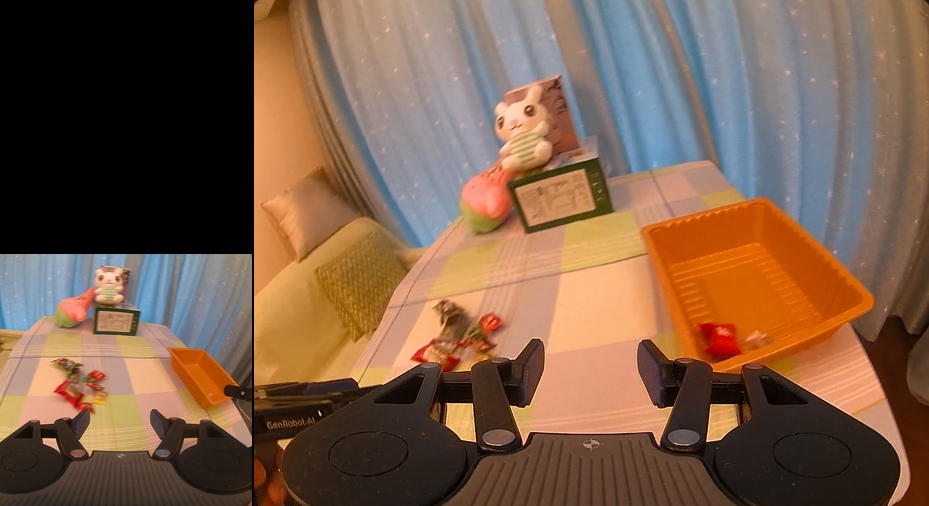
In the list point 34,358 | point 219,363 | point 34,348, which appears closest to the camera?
point 34,358

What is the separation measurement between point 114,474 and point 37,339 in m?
0.624

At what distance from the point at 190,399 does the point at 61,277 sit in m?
0.993

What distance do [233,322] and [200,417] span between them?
38.43 inches

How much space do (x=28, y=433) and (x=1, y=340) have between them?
1336mm

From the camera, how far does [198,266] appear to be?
2.064ft

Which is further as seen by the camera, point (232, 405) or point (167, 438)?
point (232, 405)

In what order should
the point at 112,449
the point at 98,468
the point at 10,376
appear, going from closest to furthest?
the point at 98,468, the point at 112,449, the point at 10,376

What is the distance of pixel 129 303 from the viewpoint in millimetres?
684

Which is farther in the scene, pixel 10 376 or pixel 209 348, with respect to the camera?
pixel 209 348

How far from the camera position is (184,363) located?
1.839 feet

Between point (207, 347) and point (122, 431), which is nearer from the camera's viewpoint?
point (122, 431)

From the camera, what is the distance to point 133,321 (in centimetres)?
61.8

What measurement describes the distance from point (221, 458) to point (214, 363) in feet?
1.880

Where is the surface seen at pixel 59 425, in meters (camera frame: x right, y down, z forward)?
(-0.043, 0.030, 0.085)

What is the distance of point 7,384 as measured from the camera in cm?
32.0

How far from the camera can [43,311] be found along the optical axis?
0.892m

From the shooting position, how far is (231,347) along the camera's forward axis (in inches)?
38.05

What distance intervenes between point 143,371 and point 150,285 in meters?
0.679

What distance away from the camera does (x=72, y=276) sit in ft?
2.384

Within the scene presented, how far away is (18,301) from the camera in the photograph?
0.824 m

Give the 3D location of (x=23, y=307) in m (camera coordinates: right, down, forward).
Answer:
(-0.855, -0.600, 0.873)

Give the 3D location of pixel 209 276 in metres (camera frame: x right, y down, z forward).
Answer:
(0.560, -0.669, 0.649)
